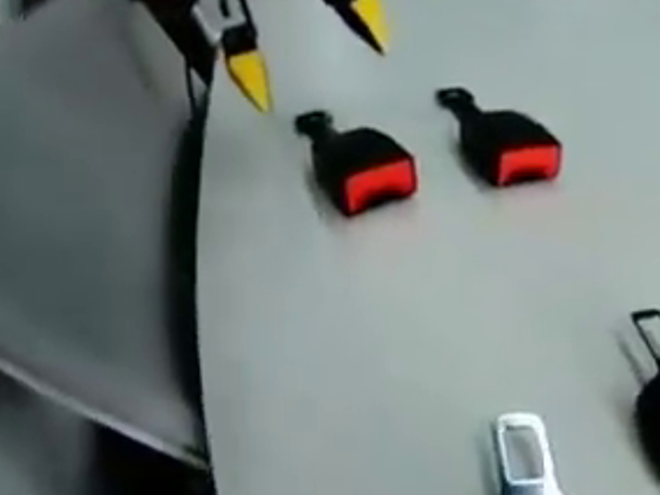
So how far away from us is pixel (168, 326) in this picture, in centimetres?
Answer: 27.2
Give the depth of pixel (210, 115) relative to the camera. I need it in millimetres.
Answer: 464
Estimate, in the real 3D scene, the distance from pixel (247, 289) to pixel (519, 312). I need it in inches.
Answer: 5.7
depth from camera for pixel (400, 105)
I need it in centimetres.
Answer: 41.5
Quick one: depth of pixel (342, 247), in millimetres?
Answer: 283
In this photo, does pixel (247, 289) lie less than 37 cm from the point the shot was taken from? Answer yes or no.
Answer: yes
